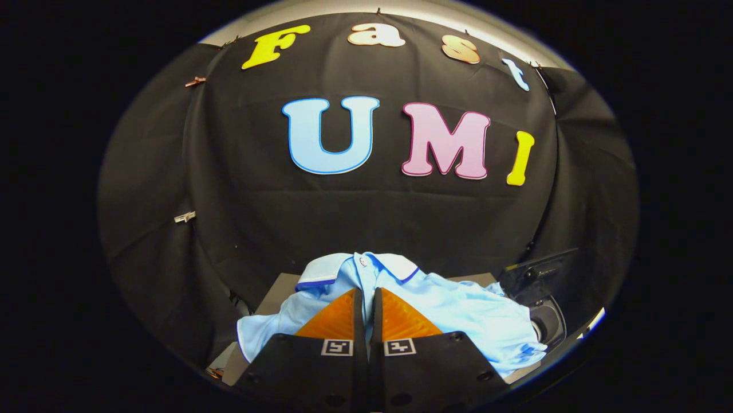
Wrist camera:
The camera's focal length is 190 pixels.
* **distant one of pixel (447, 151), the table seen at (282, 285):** pixel (447, 151)
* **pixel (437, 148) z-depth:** 58.8cm
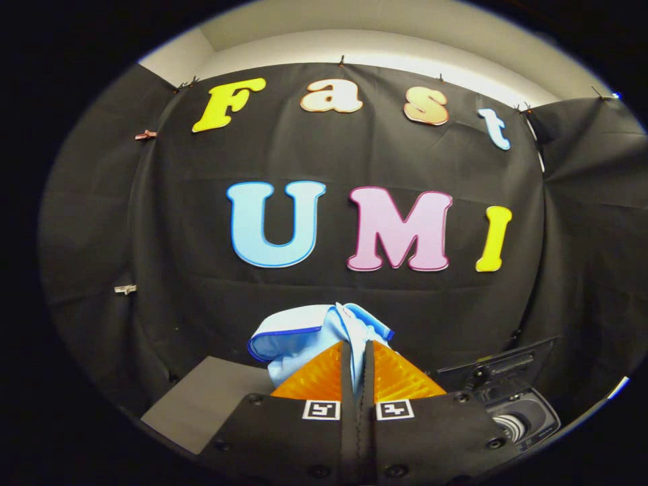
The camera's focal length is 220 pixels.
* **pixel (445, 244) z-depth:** 67.1cm
